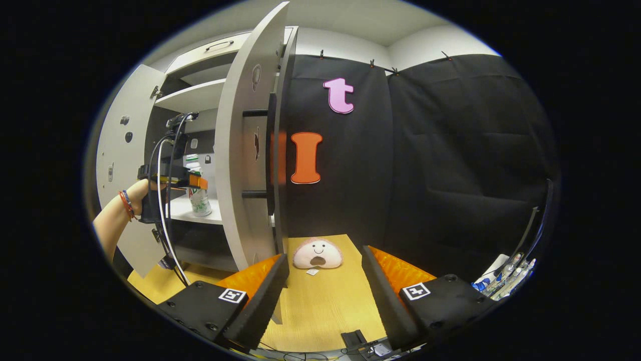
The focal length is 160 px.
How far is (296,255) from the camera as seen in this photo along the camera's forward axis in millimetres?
637

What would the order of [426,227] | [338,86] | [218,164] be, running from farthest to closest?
[338,86] → [426,227] → [218,164]

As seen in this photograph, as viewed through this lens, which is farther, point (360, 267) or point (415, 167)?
point (415, 167)

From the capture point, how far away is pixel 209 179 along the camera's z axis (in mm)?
622

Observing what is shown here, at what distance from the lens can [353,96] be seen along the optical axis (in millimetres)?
883

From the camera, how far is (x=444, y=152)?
0.663m

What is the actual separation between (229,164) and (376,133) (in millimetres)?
979

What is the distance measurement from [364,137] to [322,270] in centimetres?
87.1

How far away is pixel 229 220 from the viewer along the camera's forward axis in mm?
138

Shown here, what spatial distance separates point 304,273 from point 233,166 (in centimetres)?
66.3

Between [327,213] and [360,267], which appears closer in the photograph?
[360,267]

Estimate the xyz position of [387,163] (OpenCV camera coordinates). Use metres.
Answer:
(0.430, -0.153, 0.969)

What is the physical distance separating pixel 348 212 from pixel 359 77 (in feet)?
3.527

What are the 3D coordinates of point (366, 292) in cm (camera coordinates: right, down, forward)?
(17.9, 47.9, 47.3)

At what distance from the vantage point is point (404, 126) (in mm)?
871

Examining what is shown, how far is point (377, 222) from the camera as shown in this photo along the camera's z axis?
102.8 centimetres

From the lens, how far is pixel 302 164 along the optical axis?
0.894 m
